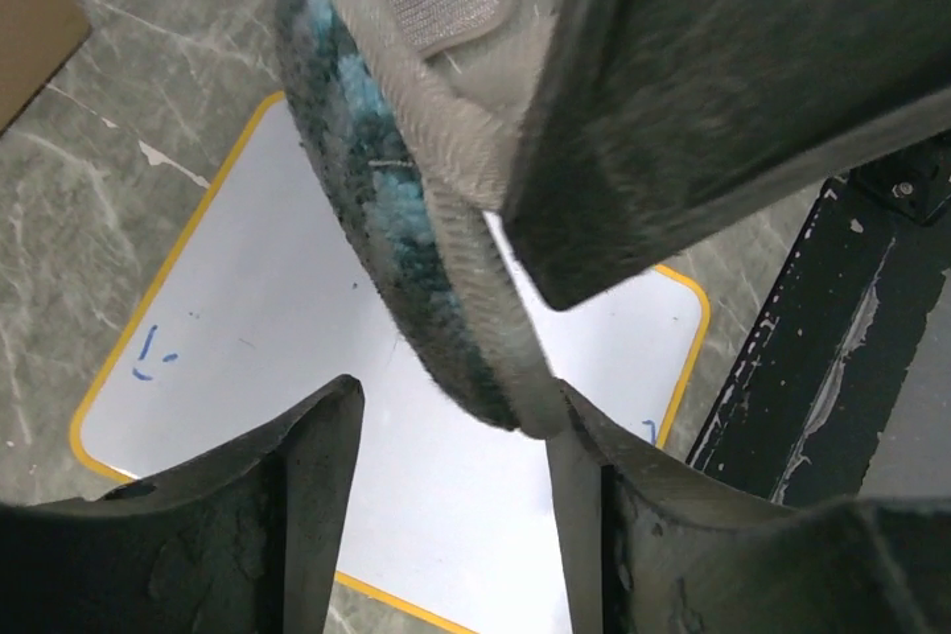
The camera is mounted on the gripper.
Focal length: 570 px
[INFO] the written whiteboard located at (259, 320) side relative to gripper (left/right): Left
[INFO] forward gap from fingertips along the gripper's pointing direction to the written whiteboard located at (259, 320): 0.152 metres
